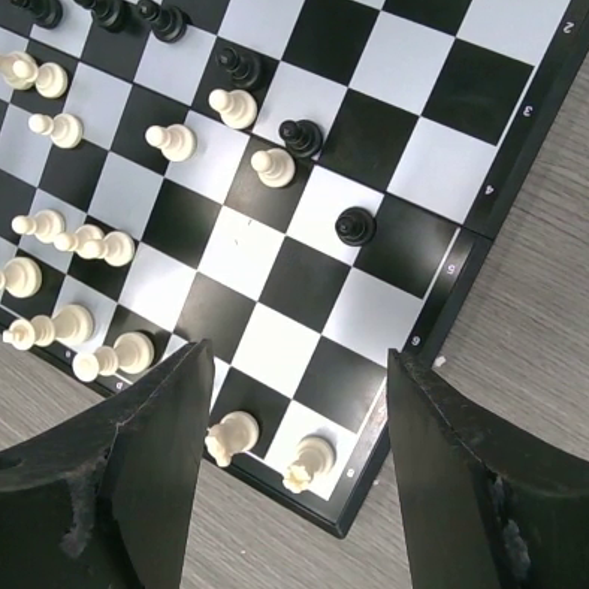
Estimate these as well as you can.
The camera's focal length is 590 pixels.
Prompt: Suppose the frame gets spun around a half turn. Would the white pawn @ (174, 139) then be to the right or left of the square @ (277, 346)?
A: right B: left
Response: A

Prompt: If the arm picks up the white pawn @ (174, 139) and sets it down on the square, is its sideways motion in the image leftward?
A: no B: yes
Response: A

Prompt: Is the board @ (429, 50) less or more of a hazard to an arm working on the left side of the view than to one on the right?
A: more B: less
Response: B

